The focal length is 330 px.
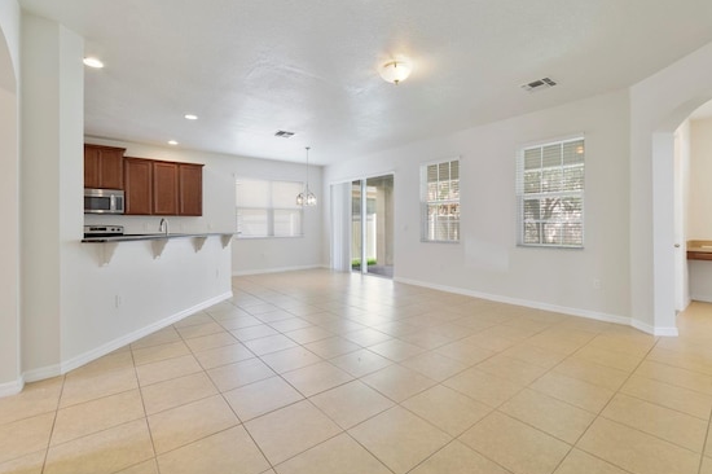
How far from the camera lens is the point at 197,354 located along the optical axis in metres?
3.17

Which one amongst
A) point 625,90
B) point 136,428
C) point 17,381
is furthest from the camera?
point 625,90

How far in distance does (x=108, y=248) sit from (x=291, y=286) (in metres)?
3.65

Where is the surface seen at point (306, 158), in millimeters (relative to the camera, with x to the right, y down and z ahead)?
(-1214, -1944, 8070)

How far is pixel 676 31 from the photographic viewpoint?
8.48 feet

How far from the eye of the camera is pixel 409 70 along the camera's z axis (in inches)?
131

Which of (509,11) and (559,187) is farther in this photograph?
(559,187)

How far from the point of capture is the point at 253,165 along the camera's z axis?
8.05 m

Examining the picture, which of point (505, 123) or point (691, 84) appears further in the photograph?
point (505, 123)

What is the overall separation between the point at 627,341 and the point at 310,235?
7188mm

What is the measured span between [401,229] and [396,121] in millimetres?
2473

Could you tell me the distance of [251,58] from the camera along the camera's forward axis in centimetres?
315

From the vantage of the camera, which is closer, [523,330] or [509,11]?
[509,11]

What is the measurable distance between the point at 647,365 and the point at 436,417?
211 cm

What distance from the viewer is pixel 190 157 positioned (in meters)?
7.28

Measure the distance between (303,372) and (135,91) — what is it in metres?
3.94

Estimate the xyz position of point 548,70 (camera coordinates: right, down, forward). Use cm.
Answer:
(203, -175, 330)

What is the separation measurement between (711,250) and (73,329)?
789cm

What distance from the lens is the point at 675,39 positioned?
8.84 feet

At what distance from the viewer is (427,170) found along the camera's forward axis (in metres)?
6.36

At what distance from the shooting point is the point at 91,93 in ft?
13.7

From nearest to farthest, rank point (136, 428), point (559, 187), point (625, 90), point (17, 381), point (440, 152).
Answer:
point (136, 428)
point (17, 381)
point (625, 90)
point (559, 187)
point (440, 152)

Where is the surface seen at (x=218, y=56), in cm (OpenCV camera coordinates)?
(-131, -173, 313)
